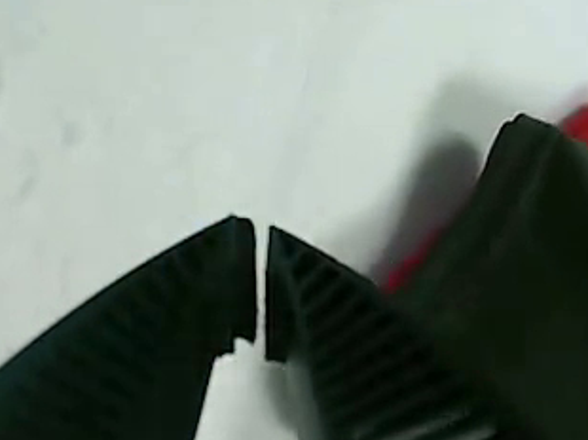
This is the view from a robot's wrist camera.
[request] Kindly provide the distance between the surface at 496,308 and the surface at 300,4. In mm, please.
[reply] About 125 millimeters.
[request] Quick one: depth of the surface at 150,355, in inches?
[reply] 4.2 inches.
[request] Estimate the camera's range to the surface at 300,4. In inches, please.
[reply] Somewhere near 11.9 inches.
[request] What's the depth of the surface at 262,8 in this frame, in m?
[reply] 0.299 meters, roughly.
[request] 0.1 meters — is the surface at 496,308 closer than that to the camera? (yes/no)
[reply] No
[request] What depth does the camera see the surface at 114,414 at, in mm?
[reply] The depth is 95 millimeters.
